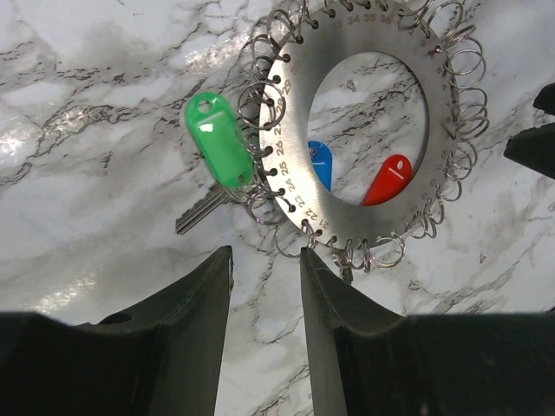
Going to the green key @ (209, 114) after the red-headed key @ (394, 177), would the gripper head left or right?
left
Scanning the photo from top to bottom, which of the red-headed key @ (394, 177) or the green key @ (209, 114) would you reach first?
the green key
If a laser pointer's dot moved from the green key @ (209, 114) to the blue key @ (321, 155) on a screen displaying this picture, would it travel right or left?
right
